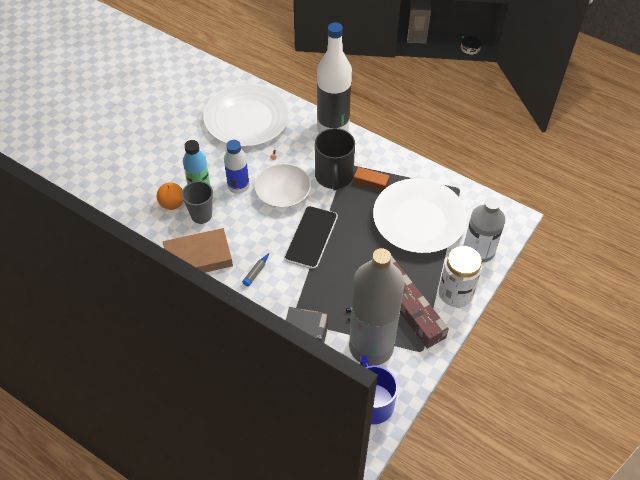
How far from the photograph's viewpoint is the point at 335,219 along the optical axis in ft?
5.728

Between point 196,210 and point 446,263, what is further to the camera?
point 196,210

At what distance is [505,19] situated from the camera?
3237 mm

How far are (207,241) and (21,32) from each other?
0.877 metres

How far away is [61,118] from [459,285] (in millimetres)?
1034

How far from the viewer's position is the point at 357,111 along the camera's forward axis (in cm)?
325.1

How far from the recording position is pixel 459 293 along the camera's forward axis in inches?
62.18

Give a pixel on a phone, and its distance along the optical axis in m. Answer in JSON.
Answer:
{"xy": [311, 237], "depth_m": 1.718}

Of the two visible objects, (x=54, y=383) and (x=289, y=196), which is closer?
(x=289, y=196)

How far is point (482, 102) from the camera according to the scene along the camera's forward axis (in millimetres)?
3283

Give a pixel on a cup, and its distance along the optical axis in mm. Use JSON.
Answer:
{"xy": [198, 201], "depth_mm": 1756}

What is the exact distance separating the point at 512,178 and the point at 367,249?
150.1cm

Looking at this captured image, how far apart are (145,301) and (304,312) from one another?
1.478ft

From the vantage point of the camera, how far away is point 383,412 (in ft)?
4.744

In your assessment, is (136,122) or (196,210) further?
(136,122)

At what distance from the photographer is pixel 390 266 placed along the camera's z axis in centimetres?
134.3

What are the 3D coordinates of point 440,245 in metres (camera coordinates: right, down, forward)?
(0.253, 0.012, 1.695)

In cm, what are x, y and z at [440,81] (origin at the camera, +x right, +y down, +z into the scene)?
(50.1, -65.9, 335.3)

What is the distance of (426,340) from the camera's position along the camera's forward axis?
5.106 feet
